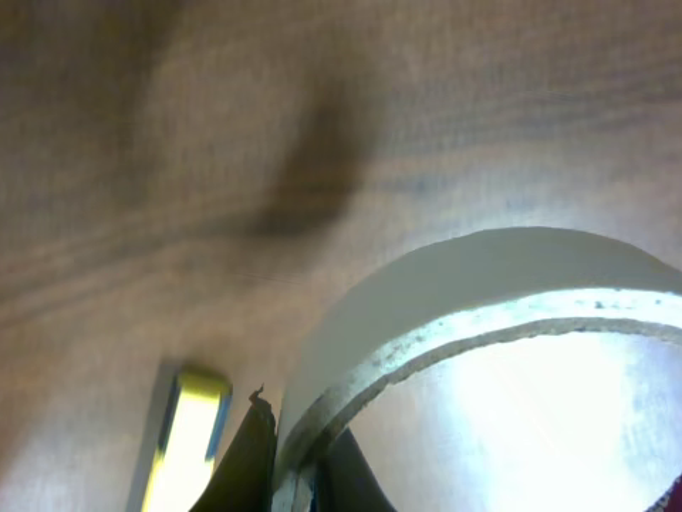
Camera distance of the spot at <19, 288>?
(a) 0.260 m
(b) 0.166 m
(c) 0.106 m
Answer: b
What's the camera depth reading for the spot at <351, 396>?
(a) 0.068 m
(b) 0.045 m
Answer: a
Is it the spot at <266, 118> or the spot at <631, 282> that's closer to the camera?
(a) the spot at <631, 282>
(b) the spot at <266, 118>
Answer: a
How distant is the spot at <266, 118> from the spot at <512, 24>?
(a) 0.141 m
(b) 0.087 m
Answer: b
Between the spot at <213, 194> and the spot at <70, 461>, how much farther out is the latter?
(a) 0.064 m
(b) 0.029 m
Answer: b
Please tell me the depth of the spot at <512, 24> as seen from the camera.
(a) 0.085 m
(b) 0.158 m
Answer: b
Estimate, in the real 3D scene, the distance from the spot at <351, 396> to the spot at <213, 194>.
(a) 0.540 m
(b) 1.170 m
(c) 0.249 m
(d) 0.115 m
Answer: d
